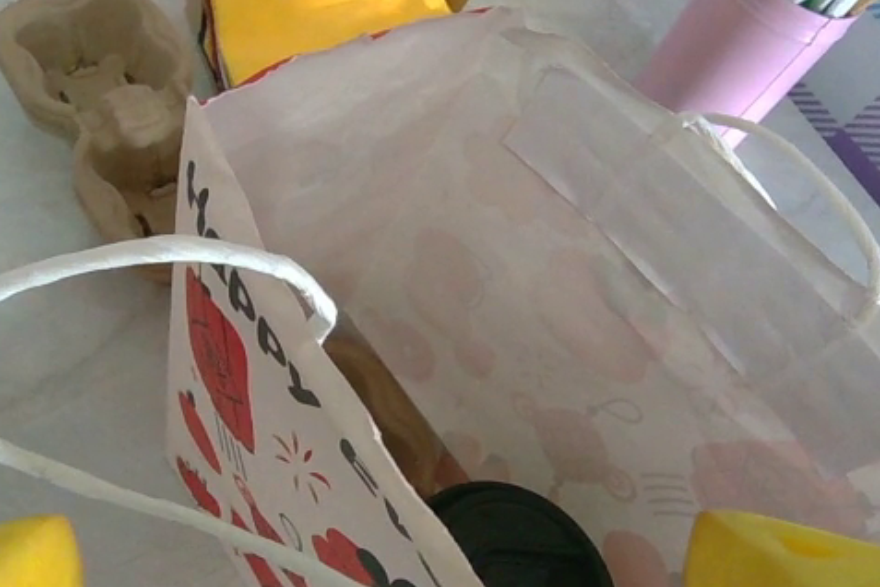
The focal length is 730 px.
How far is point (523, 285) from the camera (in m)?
0.28
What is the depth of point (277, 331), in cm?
15.4
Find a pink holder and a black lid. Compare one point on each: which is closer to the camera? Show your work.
Pink holder: pixel (740, 45), depth: about 51.9 cm
Black lid: pixel (543, 573), depth: about 27.0 cm
Comparison: 27.0 < 51.9
Closer: black lid
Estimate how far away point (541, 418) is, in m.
0.32
